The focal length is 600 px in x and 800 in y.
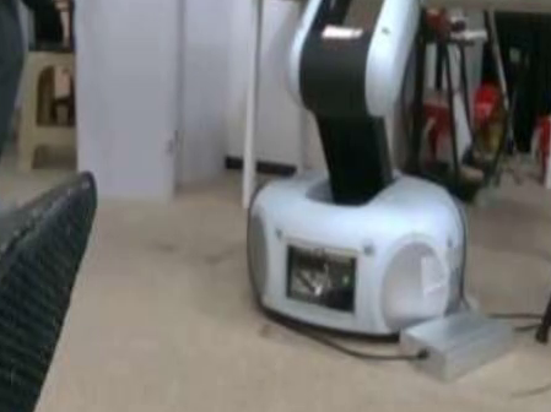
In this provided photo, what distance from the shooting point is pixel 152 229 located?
6.162 ft

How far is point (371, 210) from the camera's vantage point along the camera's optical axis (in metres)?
1.26

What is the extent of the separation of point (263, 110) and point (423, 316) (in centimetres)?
131.5

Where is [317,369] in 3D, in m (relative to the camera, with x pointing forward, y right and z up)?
(1.157, 0.083, -0.235)

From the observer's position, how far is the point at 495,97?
2.77 meters

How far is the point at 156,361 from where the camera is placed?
1.17 m

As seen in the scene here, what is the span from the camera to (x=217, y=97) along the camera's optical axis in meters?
2.55

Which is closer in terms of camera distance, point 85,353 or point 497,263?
point 85,353

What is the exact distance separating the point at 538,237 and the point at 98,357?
146.4 cm

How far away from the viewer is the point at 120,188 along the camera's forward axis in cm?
222.5

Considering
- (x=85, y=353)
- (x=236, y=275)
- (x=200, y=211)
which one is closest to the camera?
(x=85, y=353)

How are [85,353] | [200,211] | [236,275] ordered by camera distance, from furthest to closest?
1. [200,211]
2. [236,275]
3. [85,353]

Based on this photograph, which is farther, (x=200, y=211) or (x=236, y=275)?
(x=200, y=211)

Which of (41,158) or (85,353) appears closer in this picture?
(85,353)

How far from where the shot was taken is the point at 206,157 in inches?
99.53

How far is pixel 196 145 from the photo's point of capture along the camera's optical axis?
8.043ft

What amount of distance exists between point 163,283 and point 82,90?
0.95 metres

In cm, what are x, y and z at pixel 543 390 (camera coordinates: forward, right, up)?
(111.8, 50.8, -26.2)

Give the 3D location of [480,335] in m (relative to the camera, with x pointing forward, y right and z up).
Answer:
(1.210, 0.420, -0.198)

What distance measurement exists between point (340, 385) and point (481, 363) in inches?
12.01

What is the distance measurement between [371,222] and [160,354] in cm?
46.7

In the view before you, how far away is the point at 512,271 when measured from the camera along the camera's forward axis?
168.6 cm

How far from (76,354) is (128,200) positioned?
1052 millimetres
